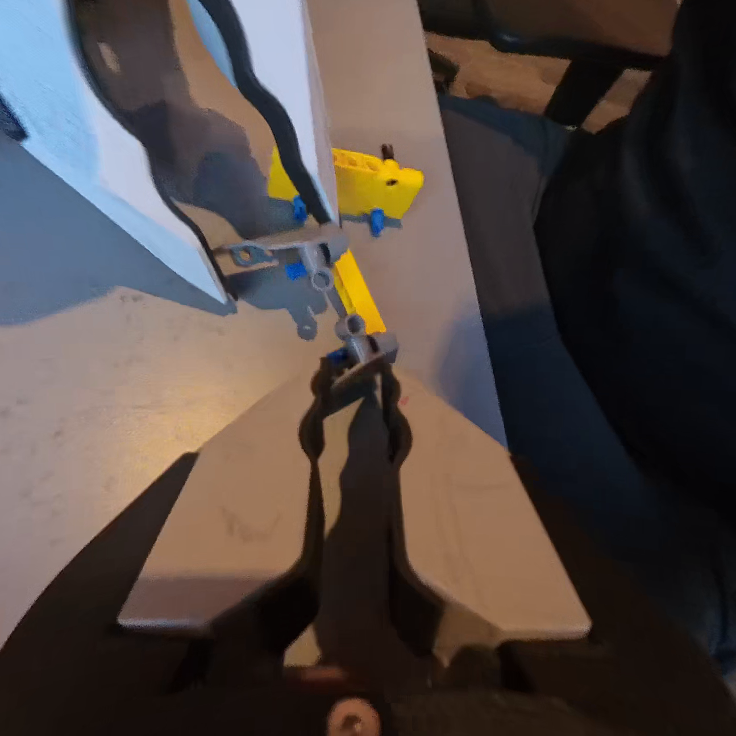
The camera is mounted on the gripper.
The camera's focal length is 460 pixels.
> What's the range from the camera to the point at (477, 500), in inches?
3.2 in
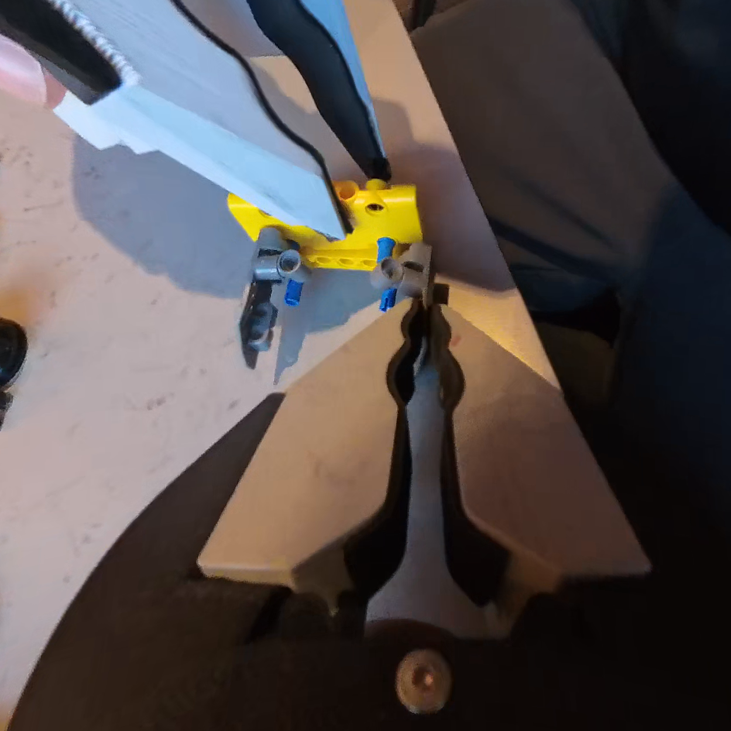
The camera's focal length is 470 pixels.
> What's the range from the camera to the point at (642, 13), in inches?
8.6 in
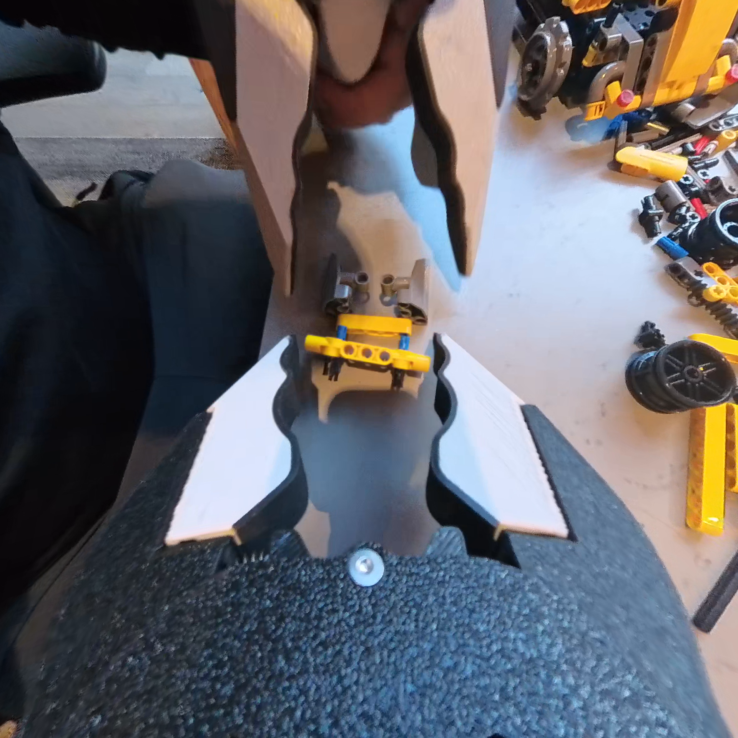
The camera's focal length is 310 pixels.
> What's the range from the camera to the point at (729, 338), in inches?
6.2 in
